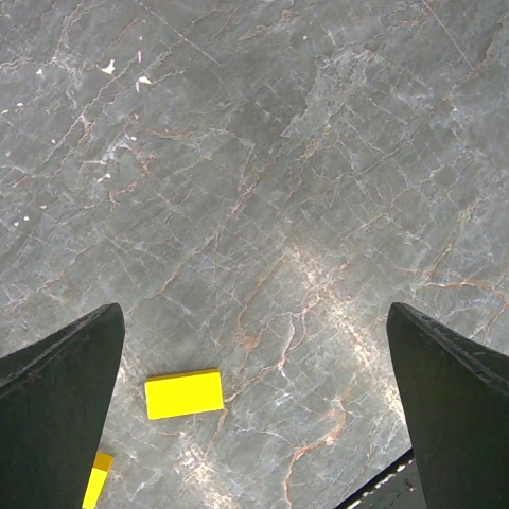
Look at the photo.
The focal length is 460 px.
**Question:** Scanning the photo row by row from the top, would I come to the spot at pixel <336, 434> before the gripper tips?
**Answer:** No.

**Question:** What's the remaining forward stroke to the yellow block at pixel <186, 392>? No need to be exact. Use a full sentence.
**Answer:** For the fingertips to be even with the yellow block at pixel <186, 392>, the arm must advance 0.04 m.

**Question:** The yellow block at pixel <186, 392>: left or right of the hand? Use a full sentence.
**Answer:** With respect to the fingers, the yellow block at pixel <186, 392> is located on the left.

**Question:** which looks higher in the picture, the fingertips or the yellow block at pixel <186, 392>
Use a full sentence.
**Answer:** The fingertips are higher in the picture.

